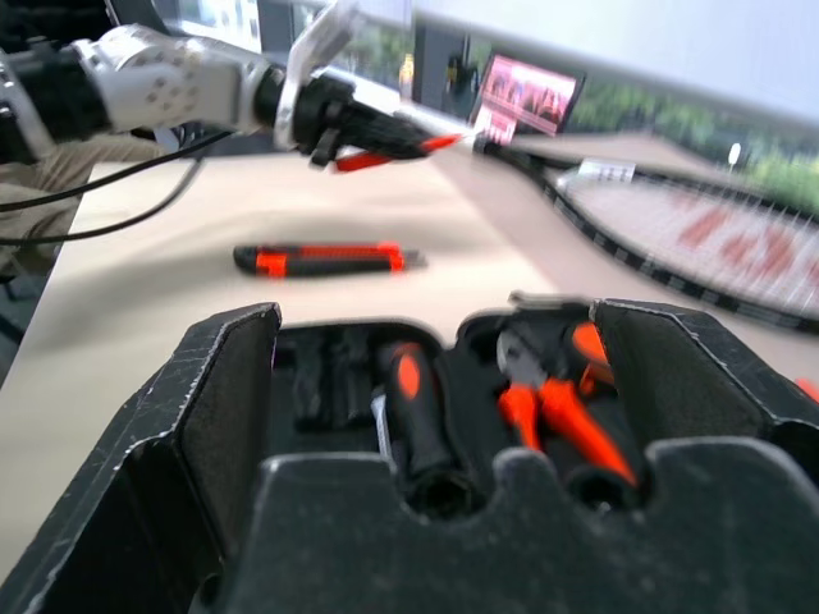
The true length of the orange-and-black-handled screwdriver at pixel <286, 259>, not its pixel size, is 157 mm.
